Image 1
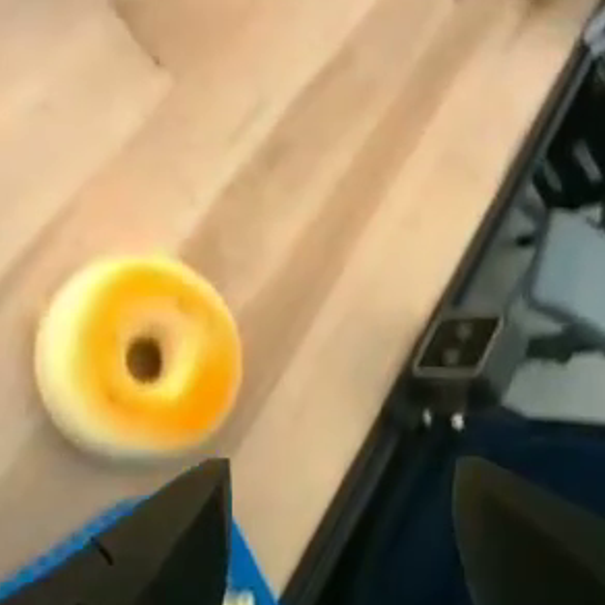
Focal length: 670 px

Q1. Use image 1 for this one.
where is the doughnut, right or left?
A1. Left

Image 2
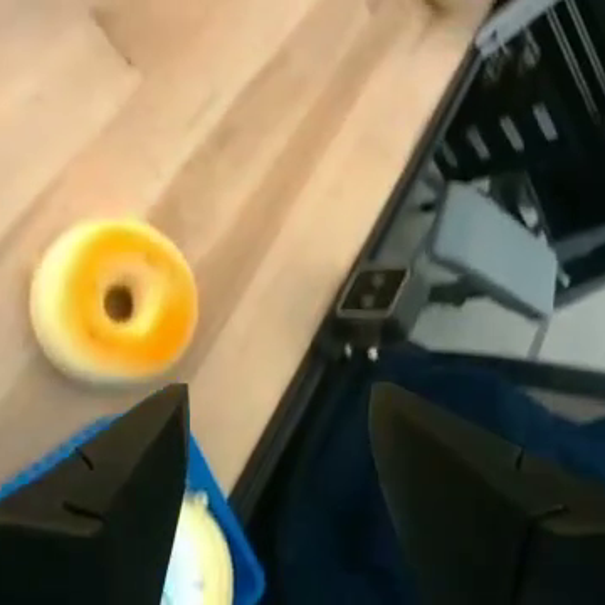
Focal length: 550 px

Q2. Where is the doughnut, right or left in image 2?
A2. Left

